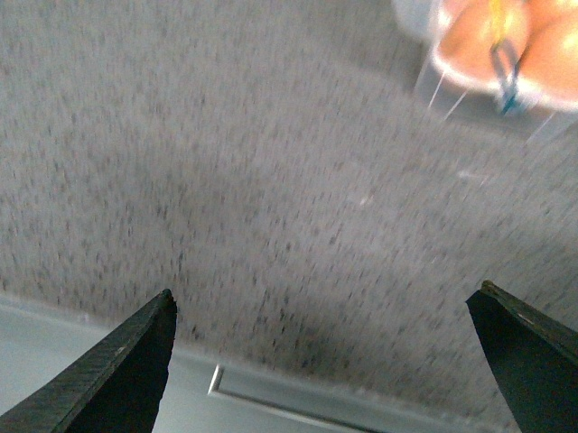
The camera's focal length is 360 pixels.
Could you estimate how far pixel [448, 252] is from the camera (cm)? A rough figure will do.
18

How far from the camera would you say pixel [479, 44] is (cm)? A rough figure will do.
18

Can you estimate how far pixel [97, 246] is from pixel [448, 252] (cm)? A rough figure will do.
17

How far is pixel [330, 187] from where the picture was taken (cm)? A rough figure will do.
19

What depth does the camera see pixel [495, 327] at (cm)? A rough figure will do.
9

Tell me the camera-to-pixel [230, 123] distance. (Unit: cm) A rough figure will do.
21

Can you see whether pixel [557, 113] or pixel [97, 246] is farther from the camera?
pixel [557, 113]

